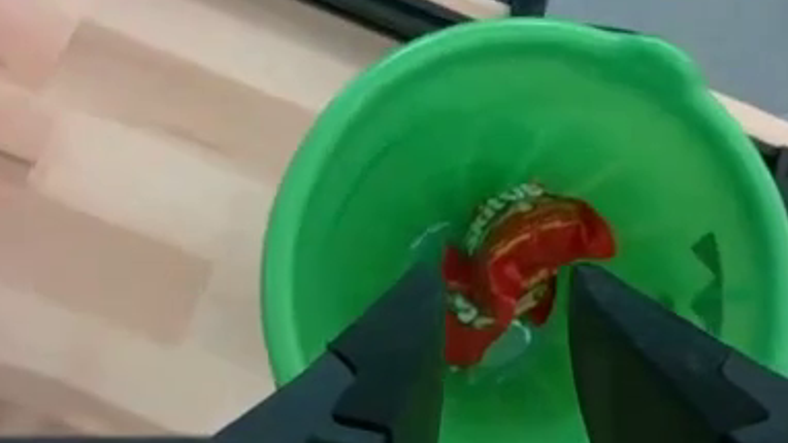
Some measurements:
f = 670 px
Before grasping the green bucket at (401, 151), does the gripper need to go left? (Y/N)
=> Y
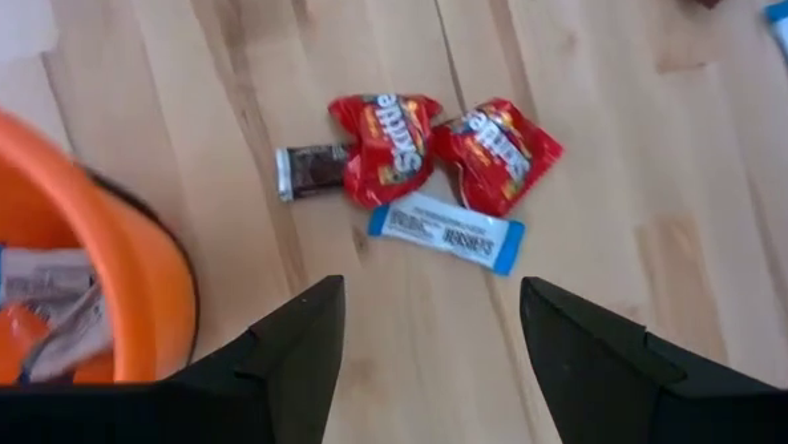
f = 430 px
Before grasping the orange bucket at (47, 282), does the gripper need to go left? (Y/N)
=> Y
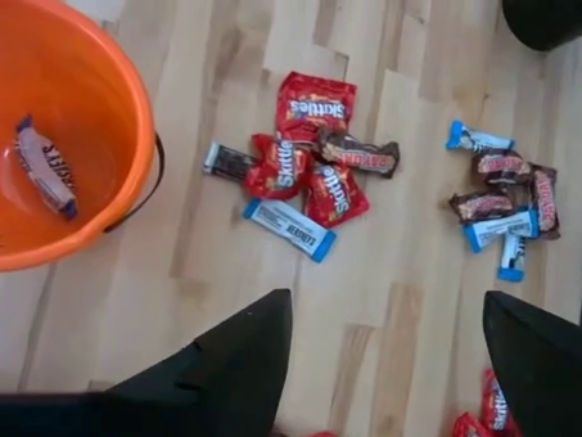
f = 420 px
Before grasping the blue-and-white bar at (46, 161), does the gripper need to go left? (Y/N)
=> Y
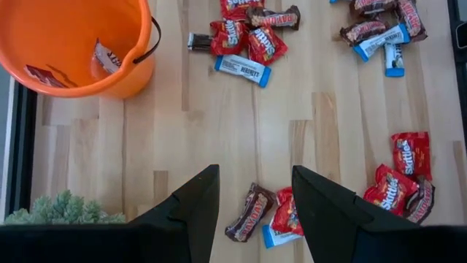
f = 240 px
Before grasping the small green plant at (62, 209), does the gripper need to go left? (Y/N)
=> Y
